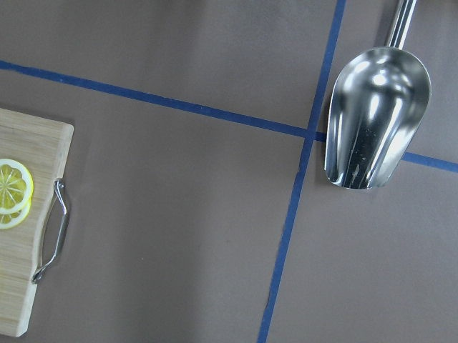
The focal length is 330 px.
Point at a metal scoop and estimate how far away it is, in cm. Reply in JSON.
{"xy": [382, 88], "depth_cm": 33.9}
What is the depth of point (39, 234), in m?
0.36
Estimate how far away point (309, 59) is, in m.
0.37
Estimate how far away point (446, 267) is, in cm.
37.2
